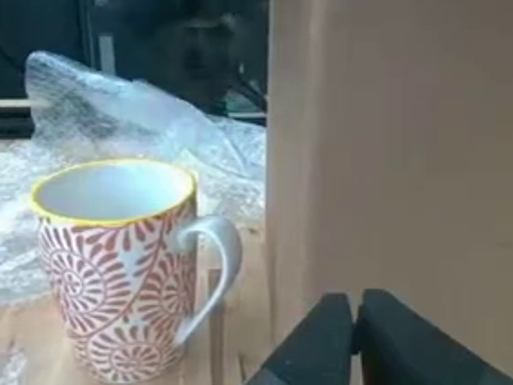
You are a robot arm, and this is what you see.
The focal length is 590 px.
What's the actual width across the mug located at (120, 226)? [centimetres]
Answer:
I'd say 10.1 centimetres.
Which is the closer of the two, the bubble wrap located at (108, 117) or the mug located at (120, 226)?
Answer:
Going with the mug.
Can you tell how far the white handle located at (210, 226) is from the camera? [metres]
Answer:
Around 0.317 metres.
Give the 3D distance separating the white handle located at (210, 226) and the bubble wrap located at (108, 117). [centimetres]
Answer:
Somewhere around 31.0 centimetres.
